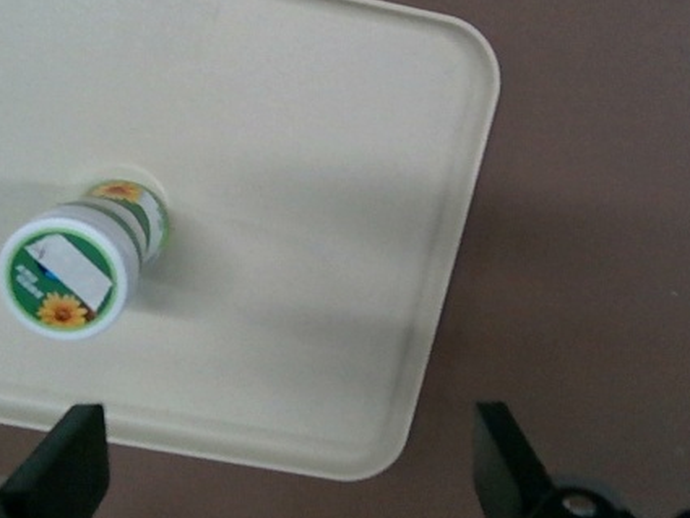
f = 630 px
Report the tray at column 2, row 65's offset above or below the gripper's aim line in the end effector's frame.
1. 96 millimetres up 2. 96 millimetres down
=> 1.
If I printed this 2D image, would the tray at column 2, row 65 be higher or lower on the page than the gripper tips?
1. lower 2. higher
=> 2.
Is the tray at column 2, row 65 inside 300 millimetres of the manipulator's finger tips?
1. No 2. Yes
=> 2.
